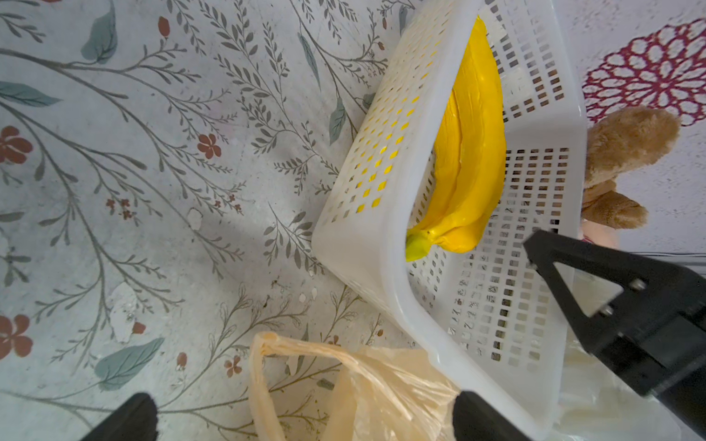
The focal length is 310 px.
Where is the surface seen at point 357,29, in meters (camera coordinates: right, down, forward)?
(0.002, -0.153, 0.276)

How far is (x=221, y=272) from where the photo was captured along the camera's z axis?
177mm

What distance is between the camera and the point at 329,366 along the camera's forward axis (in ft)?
0.754

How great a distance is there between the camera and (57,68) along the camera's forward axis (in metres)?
0.127

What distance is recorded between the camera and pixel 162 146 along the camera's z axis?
0.157m

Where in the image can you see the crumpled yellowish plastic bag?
[371, 438]

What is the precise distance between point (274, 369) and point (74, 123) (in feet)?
0.553

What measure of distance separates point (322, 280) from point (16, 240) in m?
0.170

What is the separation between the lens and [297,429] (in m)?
0.207

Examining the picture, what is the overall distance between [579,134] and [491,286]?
19.3 cm

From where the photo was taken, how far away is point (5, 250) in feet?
0.365

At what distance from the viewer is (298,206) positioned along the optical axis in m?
0.220

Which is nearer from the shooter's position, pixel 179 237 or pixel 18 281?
pixel 18 281

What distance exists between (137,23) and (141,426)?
177 millimetres

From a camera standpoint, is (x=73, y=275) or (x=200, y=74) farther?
(x=200, y=74)

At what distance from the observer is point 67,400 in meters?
0.122

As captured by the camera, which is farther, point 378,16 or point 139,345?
point 378,16

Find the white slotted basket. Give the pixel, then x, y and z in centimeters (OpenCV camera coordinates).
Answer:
(371,188), at (0.8, -1.6, 17.4)

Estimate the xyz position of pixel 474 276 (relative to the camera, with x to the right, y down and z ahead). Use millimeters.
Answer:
(127, 57, 354)
